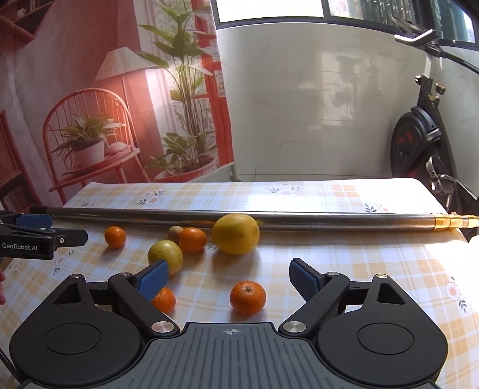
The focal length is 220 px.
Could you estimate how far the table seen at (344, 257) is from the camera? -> 260mm
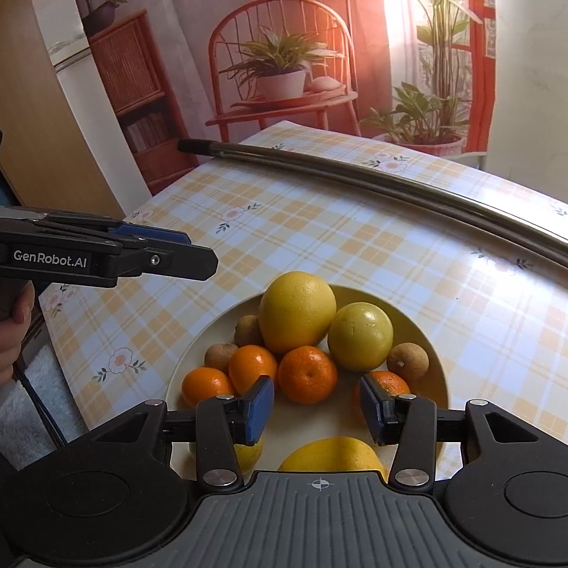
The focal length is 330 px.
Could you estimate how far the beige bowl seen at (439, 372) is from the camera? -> 199mm
